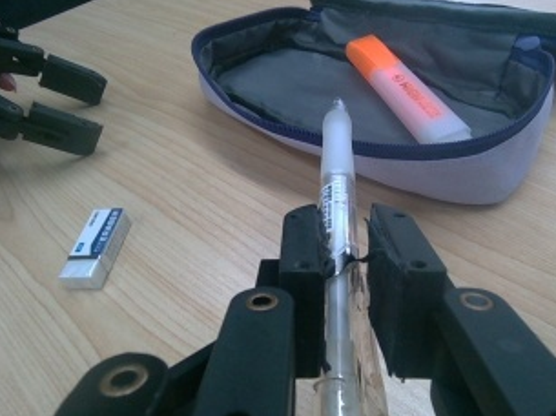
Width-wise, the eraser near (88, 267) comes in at 0.02 m.
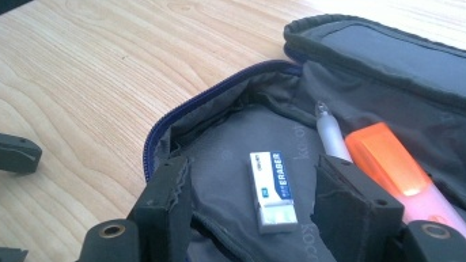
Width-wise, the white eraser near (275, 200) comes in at 0.02 m.
